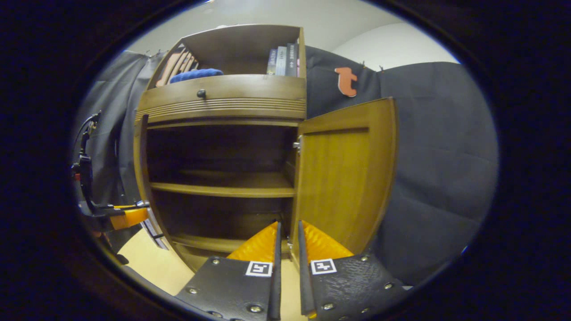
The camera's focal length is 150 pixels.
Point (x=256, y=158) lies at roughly 26.5 inches from the camera.
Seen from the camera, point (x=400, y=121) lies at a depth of 26.4 inches.
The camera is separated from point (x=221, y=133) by 24.5 inches.
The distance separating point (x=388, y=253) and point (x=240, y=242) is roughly 39.8 inches.
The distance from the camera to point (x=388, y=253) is 24.9 inches.
